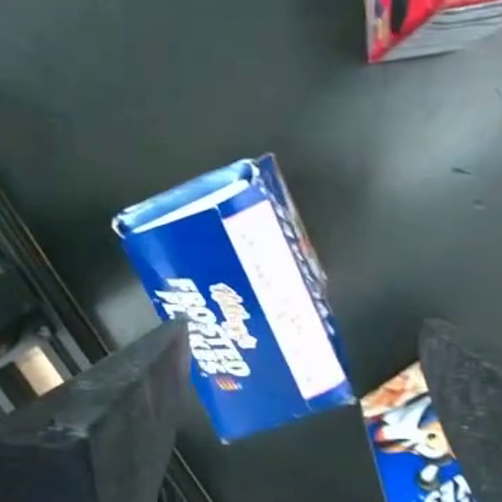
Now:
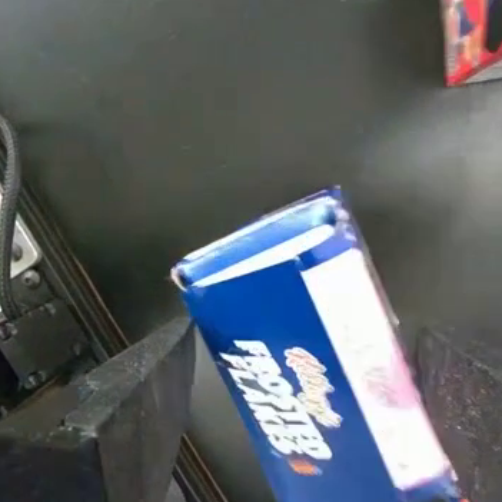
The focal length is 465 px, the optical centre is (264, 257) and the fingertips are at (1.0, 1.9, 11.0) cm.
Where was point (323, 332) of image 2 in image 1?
[241, 269]
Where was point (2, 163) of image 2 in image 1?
out of view
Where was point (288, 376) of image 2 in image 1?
[212, 308]
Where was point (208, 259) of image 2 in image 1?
[143, 210]
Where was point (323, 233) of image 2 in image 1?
[240, 187]
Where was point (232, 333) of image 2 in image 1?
[165, 273]
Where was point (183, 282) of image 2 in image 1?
[122, 230]
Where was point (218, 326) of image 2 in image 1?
[152, 267]
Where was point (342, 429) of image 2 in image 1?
[257, 350]
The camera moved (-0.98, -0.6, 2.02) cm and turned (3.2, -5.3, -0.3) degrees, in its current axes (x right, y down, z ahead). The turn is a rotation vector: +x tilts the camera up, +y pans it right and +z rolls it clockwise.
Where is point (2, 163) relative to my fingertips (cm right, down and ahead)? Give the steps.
Match in image 1: out of view, so can't triangulate
Depth by eye: about 22.5 cm
Right of the camera = (x - centre x) * depth / focal length = (2 - 264) * 22.5 / 465 = -12.7 cm
Down from the camera = (y - centre y) * depth / focal length = (163 - 257) * 22.5 / 465 = -4.5 cm
From the fingertips = (right, down, depth) - fingertips = (-12.7, -4.5, 22.5) - (1.0, 1.9, 11.0) = (-13.7, -6.4, 11.5) cm
Between the fingers? no
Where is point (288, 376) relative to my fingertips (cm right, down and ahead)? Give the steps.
Match in image 1: (212, 308)
Lens distortion: small
With the camera's turn undone = (212, 308) rotated by (-3.2, 5.3, 0.3) degrees = (255, 334)
Shift in y = 334 - 376 = -42 px
Pixels from centre = 334 - 257 = 77 px
Depth = (focal length * move down - pixels from centre * move ahead) / shift = (465 * (-0.6) - 77 * 2.02) / (-42) = (-279 - 155.54) / (-42) = -434.54 / (-42) = 10.3 cm
Right of the camera = (x - centre x) * depth / focal length = (288 - 264) * 10.3 / 465 = 0.5 cm
Down from the camera = (y - centre y) * depth / focal length = (376 - 257) * 10.3 / 465 = 2.6 cm
From the fingertips = (right, down, depth) - fingertips = (0.5, 2.6, 10.3) - (1.0, 1.9, 11.0) = (-0.5, 0.7, -0.7) cm
Between the fingers? yes
